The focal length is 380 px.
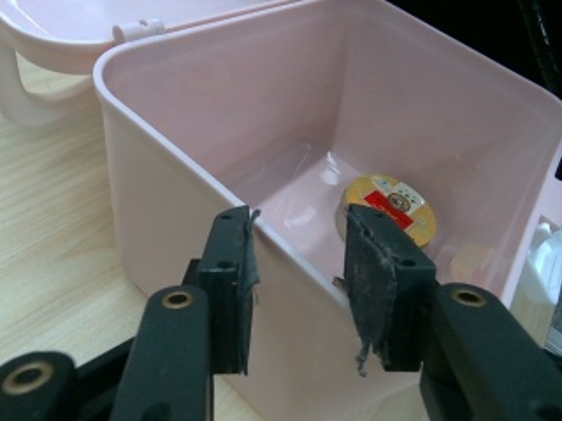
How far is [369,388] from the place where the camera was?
10.4 cm

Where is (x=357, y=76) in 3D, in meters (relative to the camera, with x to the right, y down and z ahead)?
(0.060, -0.106, 0.302)

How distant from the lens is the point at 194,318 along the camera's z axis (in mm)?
64

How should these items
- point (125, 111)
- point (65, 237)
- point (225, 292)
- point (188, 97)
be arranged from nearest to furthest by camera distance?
1. point (225, 292)
2. point (125, 111)
3. point (188, 97)
4. point (65, 237)

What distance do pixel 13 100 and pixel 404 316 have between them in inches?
11.38

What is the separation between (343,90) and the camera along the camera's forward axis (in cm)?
31.4

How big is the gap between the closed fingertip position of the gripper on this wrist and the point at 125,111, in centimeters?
7.2

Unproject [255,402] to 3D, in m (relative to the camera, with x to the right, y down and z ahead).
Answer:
(-0.013, 0.095, 0.187)

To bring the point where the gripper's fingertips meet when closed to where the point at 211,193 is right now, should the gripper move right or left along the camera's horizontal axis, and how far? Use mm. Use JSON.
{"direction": "left", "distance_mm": 26}

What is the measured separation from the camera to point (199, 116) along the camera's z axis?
21.8 cm

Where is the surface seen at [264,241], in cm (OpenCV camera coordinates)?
(-0.5, 0.8, 10.1)

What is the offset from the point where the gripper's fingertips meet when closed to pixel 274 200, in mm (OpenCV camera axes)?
(-11, -15, 168)

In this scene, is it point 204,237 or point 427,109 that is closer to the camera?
point 204,237

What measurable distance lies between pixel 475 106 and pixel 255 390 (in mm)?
229

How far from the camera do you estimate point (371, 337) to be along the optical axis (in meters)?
0.08

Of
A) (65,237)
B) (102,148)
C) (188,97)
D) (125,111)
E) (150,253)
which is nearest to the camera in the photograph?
(125,111)

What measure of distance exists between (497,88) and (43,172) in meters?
0.30

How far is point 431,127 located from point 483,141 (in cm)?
3.7

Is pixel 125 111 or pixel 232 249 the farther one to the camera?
pixel 125 111

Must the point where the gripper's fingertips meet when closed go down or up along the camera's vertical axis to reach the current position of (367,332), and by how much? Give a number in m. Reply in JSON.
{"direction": "down", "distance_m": 0.019}

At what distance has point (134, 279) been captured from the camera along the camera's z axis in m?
0.21

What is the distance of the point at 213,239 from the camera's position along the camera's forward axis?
0.278ft

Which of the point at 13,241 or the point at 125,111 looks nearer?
the point at 125,111

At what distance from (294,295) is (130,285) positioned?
146 millimetres

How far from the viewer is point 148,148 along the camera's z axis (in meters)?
0.13

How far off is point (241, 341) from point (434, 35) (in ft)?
0.85

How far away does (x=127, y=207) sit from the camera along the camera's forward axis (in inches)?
6.87
